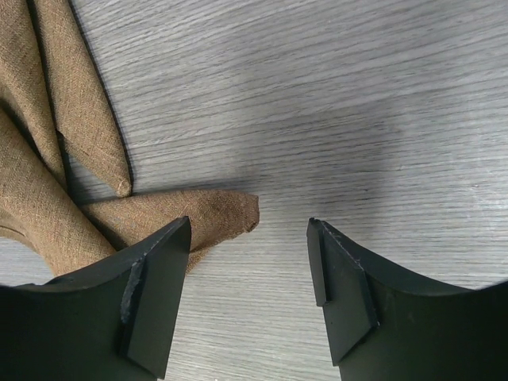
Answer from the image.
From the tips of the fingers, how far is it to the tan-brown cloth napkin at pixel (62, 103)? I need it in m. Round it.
0.14 m
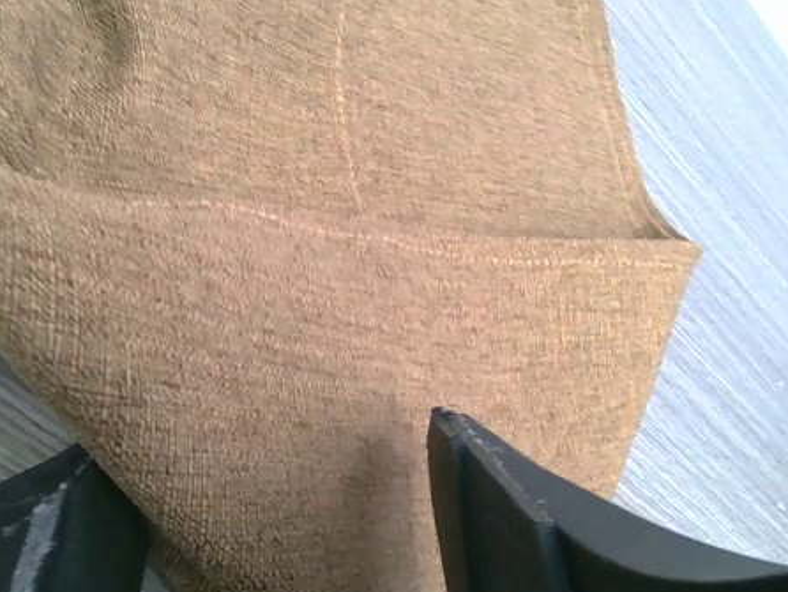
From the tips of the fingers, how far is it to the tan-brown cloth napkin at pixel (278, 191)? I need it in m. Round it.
0.06 m
